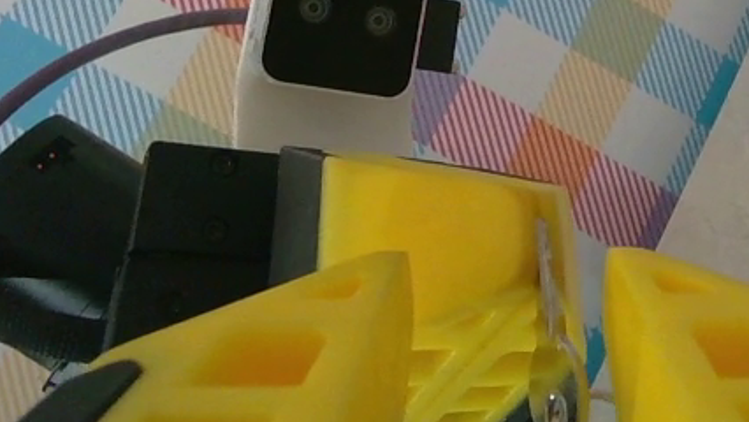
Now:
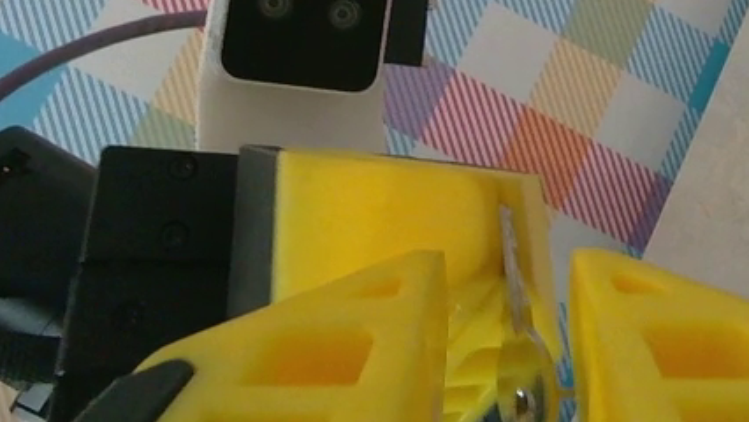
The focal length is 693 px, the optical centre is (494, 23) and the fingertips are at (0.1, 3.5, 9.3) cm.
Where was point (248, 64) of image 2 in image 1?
[287, 66]
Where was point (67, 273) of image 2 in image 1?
[112, 261]
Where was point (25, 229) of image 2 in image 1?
[71, 219]
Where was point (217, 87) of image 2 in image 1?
[255, 87]
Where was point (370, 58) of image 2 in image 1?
[403, 64]
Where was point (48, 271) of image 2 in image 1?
[87, 256]
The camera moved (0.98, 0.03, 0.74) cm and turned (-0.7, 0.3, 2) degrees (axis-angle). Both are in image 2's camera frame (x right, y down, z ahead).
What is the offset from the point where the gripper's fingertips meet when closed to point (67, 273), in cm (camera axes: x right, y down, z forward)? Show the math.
In image 1: (112, 261)
Lens distortion: small
With the camera's turn undone = (112, 261) rotated by (0.7, -0.3, -2) degrees = (117, 265)
Parallax in x = 117 - 67 = 50 px
Pixels from centre = 117 - 494 = -377 px
Depth = (focal length * move right - pixels from centre * move ahead) / parallax = (693 * 0.98 - (-377) * 0.74) / 50 = (679.14 - (-278.98)) / 50 = 958.12 / 50 = 19.2 cm
Right of the camera ~ -12.0 cm
Down from the camera ~ 7.0 cm
Offset = (right, down, depth) - fingertips = (-12.0, 7.0, 19.2) - (0.1, 3.5, 9.3) = (-12.1, 3.5, 9.9) cm
Would the fingertips close on that exact spot? no
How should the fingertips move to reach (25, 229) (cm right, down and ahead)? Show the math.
In image 1: (71, 219)
Lens distortion: small
With the camera's turn undone = (71, 219) rotated by (0.7, -0.3, -2) degrees = (74, 225)
Parallax in x = 74 - 25 = 49 px
Pixels from centre = 74 - 494 = -420 px
Depth = (focal length * move right - pixels from centre * move ahead) / parallax = (693 * 0.98 - (-420) * 0.74) / 49 = (679.14 - (-310.8)) / 49 = 989.94 / 49 = 20.2 cm
Right of the camera ~ -13.9 cm
Down from the camera ~ 6.1 cm
Offset = (right, down, depth) - fingertips = (-13.9, 6.1, 20.2) - (0.1, 3.5, 9.3) = (-14.0, 2.6, 10.9) cm
Would the fingertips close on that exact spot? no
